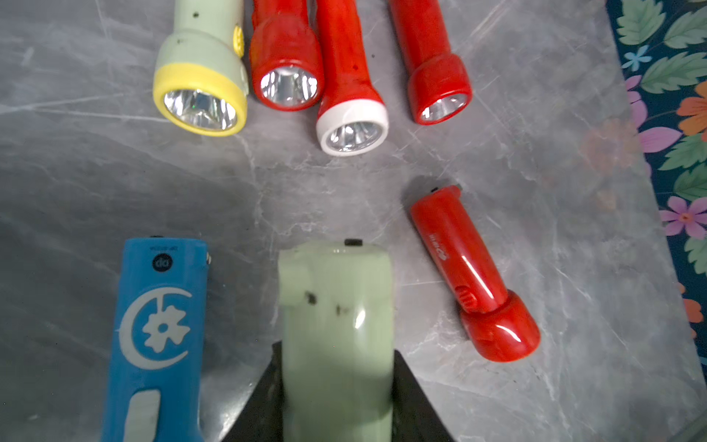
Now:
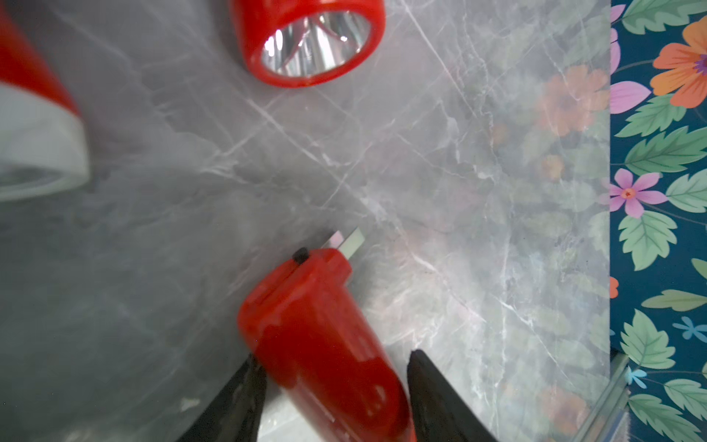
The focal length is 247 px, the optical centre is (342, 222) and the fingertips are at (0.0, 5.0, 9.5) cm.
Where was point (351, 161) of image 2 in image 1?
[450, 159]
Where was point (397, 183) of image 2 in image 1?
[473, 173]
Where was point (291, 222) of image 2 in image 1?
[424, 183]
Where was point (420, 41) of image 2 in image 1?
[481, 105]
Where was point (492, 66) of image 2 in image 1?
[526, 117]
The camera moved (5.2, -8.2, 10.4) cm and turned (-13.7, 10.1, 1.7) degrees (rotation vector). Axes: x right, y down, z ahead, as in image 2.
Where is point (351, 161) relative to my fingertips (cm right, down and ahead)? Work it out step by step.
In image 1: (450, 159)
Lens distortion: small
Without the rotation = (450, 159) rotated by (13.7, -10.1, -1.7) degrees = (406, 94)
Parallax in y = 94 - 161 = -67 px
Pixels from centre = 94 - 222 = -128 px
Depth = (focal length · move down - pixels from centre · move ahead) / parallax = (247 · (-8.2) - (-128) · 10.4) / (-67) = (-2025.4 - (-1331.2)) / (-67) = -694.2 / (-67) = 10.4 cm
Right of the camera ≈ 0.4 cm
Down from the camera ≈ -2.4 cm
Offset = (right, down, depth) - fingertips = (0.4, -2.4, 10.4) - (0.0, 5.0, 9.5) = (0.4, -7.4, 0.9) cm
Between the fingers? no
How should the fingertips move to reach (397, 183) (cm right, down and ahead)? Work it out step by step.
In image 1: (473, 173)
Lens distortion: small
Without the rotation = (473, 173) rotated by (13.7, -10.1, -1.7) degrees = (427, 110)
Parallax in y = 110 - 183 = -73 px
Pixels from centre = 110 - 222 = -112 px
Depth = (focal length · move down - pixels from centre · move ahead) / parallax = (247 · (-8.2) - (-112) · 10.4) / (-73) = (-2025.4 - (-1164.8)) / (-73) = -860.6 / (-73) = 11.8 cm
Right of the camera = (x - centre x) · depth / focal length = (397 - 342) · 11.8 / 247 = 2.6 cm
Down from the camera = (y - centre y) · depth / focal length = (183 - 222) · 11.8 / 247 = -1.9 cm
Offset = (right, down, depth) - fingertips = (2.6, -1.9, 11.8) - (0.0, 5.0, 9.5) = (2.6, -6.9, 2.3) cm
Between the fingers? no
